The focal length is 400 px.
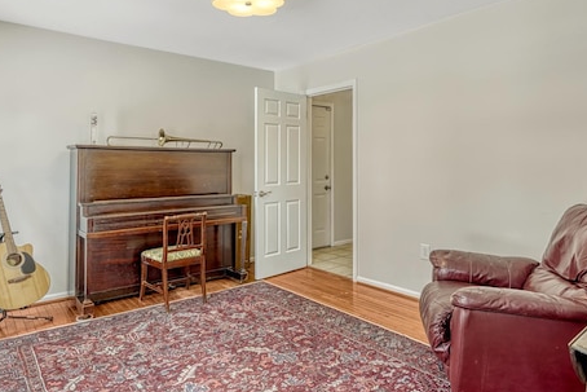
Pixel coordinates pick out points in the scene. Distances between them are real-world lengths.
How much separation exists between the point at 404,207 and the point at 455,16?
1641 mm

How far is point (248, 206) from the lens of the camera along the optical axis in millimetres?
4618

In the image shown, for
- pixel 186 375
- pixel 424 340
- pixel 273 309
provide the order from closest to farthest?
pixel 186 375
pixel 424 340
pixel 273 309

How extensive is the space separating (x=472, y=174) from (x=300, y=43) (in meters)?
1.99

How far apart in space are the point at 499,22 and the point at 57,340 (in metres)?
3.80

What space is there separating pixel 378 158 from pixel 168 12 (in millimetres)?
2215

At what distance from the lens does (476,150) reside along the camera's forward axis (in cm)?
311

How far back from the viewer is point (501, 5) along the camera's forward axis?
2874 mm

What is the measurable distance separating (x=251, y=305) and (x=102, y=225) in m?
1.36

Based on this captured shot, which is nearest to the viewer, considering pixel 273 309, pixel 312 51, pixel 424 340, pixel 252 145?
pixel 424 340

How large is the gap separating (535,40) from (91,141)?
3.69 metres

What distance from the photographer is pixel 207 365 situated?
7.92 feet

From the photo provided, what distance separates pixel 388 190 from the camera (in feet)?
12.4

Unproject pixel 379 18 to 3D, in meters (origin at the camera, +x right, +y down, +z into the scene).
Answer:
(0.69, -1.43, 3.18)

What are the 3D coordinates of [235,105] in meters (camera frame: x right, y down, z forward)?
(-0.68, -1.08, 4.72)

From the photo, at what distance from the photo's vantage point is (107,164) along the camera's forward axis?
3559 millimetres

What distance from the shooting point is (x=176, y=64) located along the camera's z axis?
4194mm

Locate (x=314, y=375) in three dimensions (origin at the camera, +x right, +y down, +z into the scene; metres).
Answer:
(0.12, 1.00, 2.30)

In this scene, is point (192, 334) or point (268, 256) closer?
point (192, 334)

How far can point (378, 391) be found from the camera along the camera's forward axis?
2144 mm

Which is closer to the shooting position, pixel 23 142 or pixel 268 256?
pixel 23 142

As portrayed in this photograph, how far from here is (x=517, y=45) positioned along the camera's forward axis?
2.82 meters

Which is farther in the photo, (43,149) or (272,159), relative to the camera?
(272,159)
